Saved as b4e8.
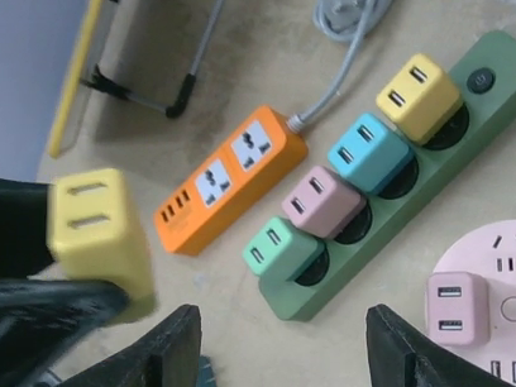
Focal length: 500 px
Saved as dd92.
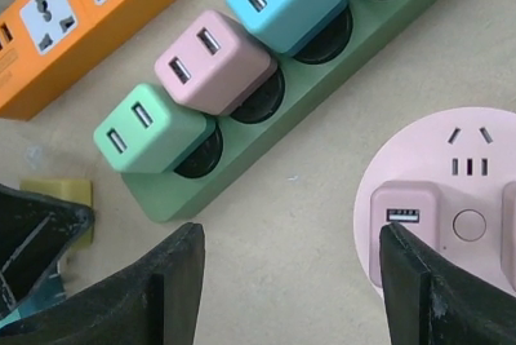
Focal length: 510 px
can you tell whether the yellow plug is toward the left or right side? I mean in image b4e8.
right
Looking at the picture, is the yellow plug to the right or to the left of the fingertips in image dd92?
left
